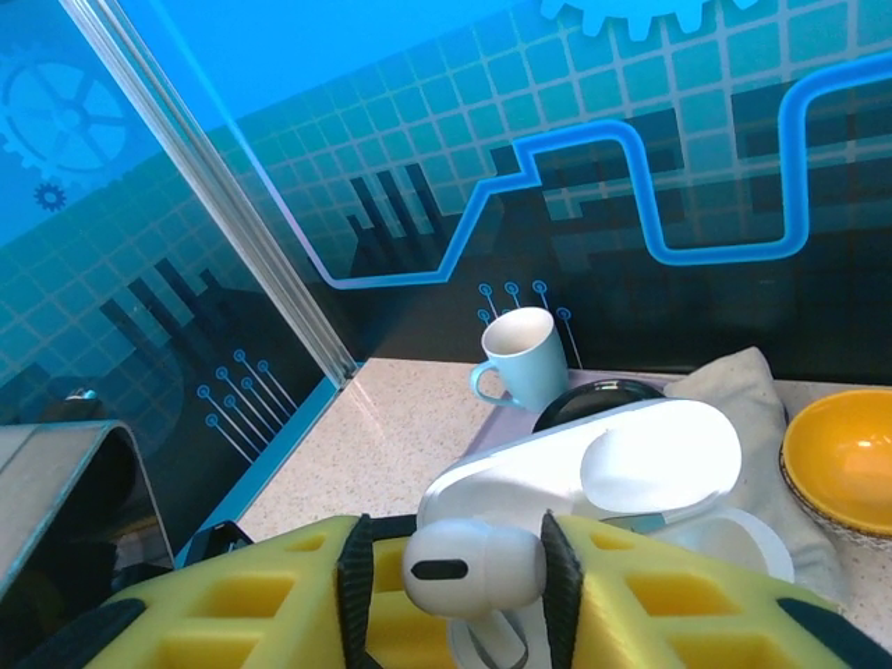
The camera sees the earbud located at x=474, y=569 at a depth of 8 centimetres.
